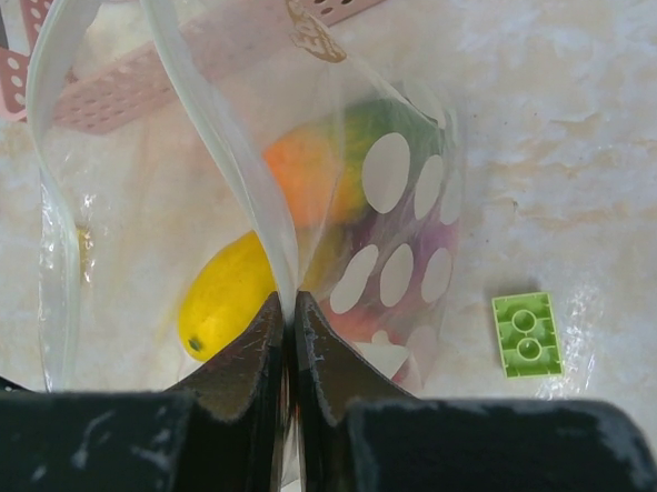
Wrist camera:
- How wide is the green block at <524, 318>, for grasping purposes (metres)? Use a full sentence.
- Edge to edge, the green block at <524, 318> spans 0.032 metres.
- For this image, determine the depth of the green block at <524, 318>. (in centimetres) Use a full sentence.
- The green block at <524, 318> lies at roughly 28.1 centimetres from the camera.
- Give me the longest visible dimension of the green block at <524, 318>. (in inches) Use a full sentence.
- The actual length of the green block at <524, 318> is close to 1.8 inches.
